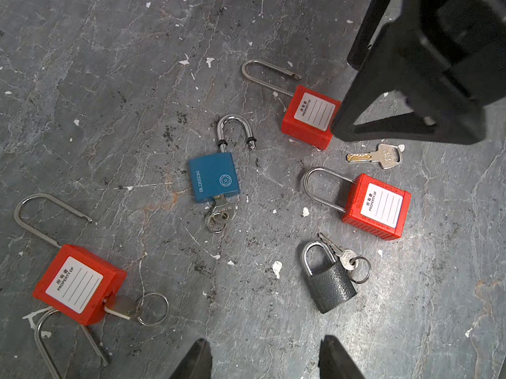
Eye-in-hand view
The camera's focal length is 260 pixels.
Question: If one person said the key at 387,154 is left of the blue padlock at 215,181 and another said the blue padlock at 215,181 is left of the key at 387,154, which claim would be wrong, the first claim or the second claim?
A) the first claim B) the second claim
Answer: A) the first claim

Question: From the camera's spot, on which side of the blue padlock at 215,181 should I tell someone to look for the dark grey padlock at 332,290, right or left?
A) left B) right
Answer: B) right

